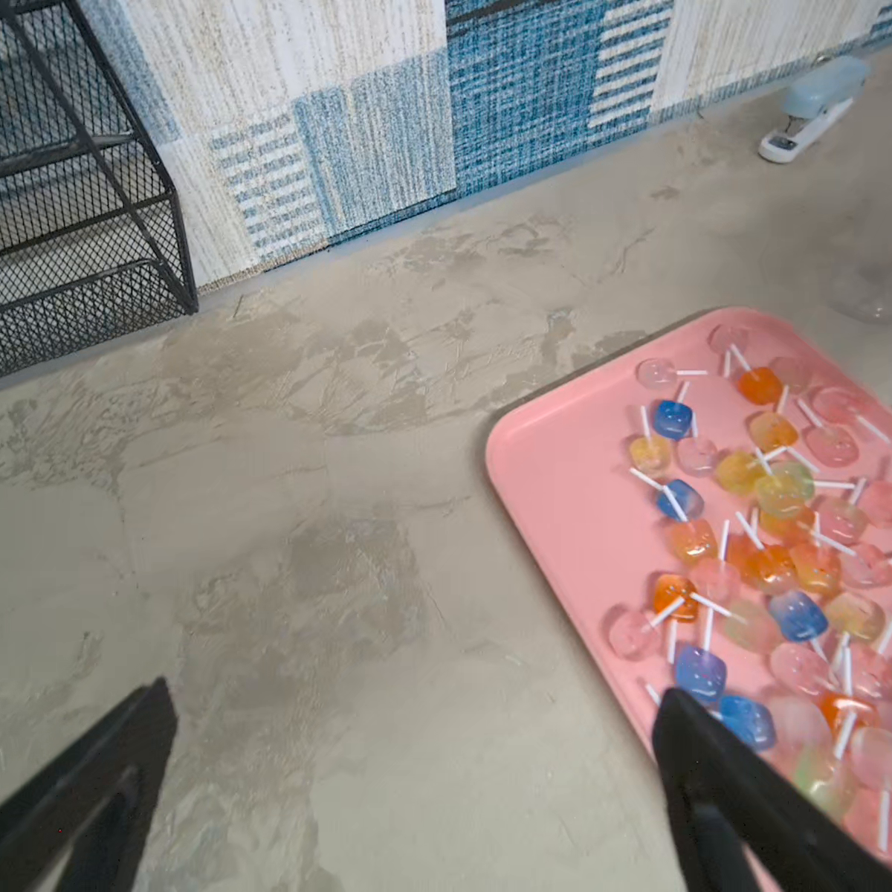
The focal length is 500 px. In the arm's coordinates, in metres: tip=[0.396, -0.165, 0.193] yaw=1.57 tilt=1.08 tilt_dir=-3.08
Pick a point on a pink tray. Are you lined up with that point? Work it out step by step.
Pink tray: pixel (587, 518)
Where the gripper would land if it went straight down: (455, 769)
Gap right in the image ≈ 0.082 m
Gap up in the image ≈ 0.114 m
Image right, in the arm's axes = (cos(yaw), sin(yaw)) = (cos(1.57), sin(1.57)) = (0.001, 1.000)
Image up, in the arm's axes = (-sin(yaw), cos(yaw)) = (-1.000, 0.001)
Move = gap right × image right + gap up × image up = 0.082 × (0.001, 1.000) + 0.114 × (-1.000, 0.001) = (-0.114, 0.082) m
Goal = tip + move = (0.396, -0.165) + (-0.114, 0.082) = (0.282, -0.083) m
Length of the move = √((-0.114)² + 0.082²) = 0.140 m
Lined up (within 0.02 m)? 0.140 ≥ 0.02, so no
